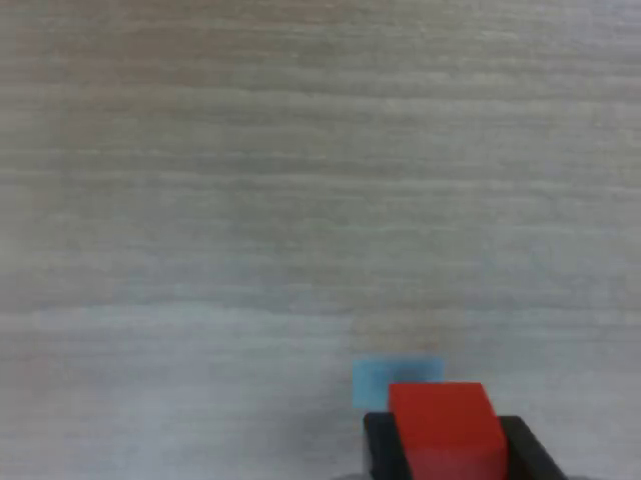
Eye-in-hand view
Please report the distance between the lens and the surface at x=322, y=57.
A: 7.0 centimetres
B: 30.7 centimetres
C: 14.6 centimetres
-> C: 14.6 centimetres
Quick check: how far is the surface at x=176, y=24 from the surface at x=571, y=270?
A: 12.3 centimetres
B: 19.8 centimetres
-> A: 12.3 centimetres
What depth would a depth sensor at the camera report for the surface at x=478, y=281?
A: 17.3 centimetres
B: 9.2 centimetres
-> A: 17.3 centimetres
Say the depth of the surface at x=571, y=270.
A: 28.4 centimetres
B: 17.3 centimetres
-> B: 17.3 centimetres
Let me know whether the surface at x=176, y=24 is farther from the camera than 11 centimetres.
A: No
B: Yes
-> B: Yes
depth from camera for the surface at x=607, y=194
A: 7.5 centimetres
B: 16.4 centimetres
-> B: 16.4 centimetres
